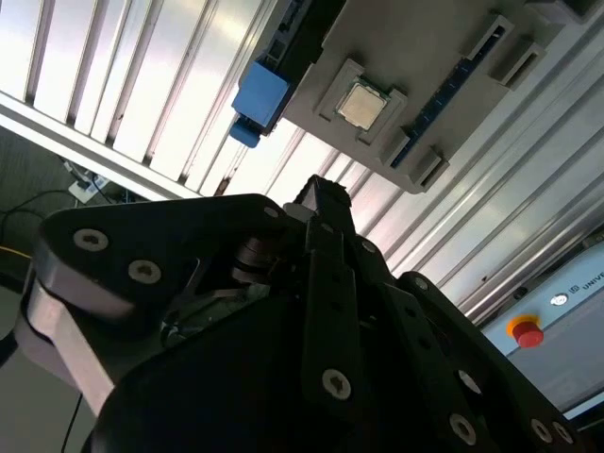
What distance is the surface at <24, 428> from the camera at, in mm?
approx. 1184 mm
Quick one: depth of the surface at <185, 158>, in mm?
approx. 381 mm
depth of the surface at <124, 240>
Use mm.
approx. 80 mm
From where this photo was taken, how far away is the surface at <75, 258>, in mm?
approx. 70 mm
